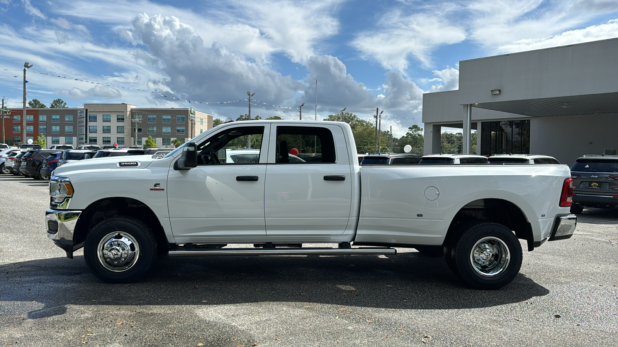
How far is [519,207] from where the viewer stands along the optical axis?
19.0ft

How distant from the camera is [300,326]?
445 centimetres

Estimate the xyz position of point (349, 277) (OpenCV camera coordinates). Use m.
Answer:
(0.53, 1.38, 6.27)

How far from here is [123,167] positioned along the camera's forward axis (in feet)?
18.9

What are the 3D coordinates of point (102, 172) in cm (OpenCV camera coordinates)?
(-247, -1, 566)

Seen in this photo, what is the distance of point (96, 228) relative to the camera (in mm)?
5629

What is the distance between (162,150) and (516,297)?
57.5ft

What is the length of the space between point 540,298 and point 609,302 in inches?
28.2

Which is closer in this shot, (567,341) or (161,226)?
(567,341)

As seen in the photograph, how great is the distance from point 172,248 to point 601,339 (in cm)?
469

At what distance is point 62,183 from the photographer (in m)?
5.64

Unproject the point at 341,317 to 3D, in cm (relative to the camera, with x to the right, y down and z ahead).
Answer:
(32, 144, 471)

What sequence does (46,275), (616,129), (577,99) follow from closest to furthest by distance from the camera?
(46,275)
(577,99)
(616,129)

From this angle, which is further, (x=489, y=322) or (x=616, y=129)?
(x=616, y=129)

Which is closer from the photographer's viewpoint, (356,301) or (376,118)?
(356,301)

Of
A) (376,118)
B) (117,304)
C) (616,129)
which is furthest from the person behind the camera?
(376,118)

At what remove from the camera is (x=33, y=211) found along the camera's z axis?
12.3 metres

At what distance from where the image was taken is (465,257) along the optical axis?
570cm

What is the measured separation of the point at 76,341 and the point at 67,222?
1963 millimetres

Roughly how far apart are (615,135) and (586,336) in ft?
91.7

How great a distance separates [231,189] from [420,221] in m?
2.33

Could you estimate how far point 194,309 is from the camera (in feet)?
16.1

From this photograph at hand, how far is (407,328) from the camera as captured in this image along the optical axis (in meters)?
4.43
